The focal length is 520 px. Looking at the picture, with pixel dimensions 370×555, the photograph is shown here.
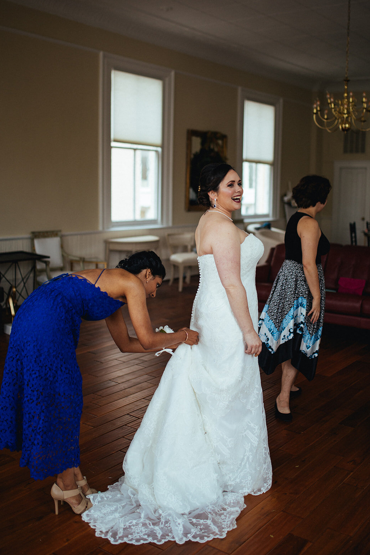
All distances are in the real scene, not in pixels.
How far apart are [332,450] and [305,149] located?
10670 millimetres

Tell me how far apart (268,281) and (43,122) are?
360cm

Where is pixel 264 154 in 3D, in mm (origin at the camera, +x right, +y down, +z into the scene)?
(1727, -2681, 11363)

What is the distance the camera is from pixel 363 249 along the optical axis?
20.2 ft

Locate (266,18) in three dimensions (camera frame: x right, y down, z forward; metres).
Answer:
(1.20, -3.83, 7.72)

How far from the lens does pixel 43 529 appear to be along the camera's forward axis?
236cm

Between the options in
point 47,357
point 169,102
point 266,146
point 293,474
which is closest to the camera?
point 47,357

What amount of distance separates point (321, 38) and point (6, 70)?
5.30m

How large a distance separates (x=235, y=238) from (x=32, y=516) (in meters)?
1.63

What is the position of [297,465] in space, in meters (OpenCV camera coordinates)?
(0.64, 1.08, 2.98)

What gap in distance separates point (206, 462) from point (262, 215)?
9.42m

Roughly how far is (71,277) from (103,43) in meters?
6.23

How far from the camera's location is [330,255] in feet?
20.5

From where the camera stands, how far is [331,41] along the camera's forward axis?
8970mm

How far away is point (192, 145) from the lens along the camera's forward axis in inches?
366

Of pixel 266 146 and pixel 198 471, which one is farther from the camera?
pixel 266 146

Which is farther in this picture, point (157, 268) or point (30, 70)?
point (30, 70)

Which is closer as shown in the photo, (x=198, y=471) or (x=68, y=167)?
(x=198, y=471)

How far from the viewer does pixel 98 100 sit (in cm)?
757

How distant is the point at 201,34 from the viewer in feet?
27.7

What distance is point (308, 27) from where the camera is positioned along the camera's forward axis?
816cm

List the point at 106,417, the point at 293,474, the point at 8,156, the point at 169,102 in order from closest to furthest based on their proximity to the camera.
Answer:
the point at 293,474 → the point at 106,417 → the point at 8,156 → the point at 169,102

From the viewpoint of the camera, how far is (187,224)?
9464 mm
